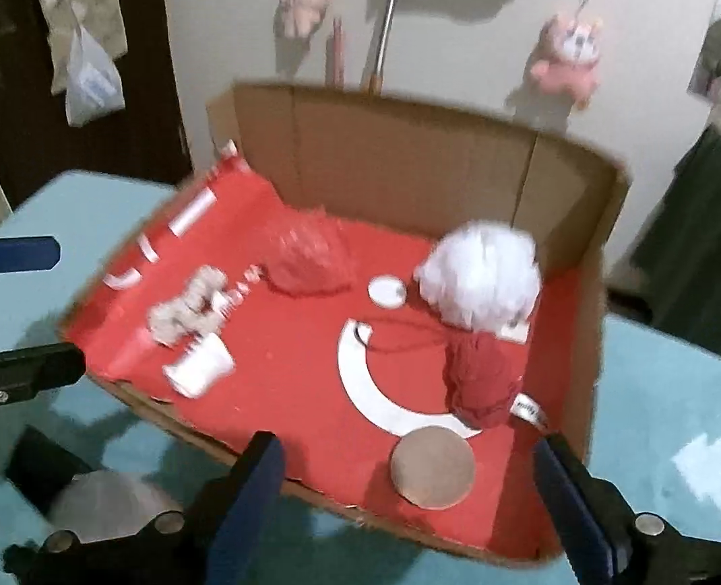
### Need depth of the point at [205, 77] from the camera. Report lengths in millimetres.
1373 mm

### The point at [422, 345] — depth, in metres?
0.306 m

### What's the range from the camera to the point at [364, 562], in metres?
0.203 m

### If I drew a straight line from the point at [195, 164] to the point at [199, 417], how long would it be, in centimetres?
172.7 cm

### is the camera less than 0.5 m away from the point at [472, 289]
Yes

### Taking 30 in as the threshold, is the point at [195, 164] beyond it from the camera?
Yes

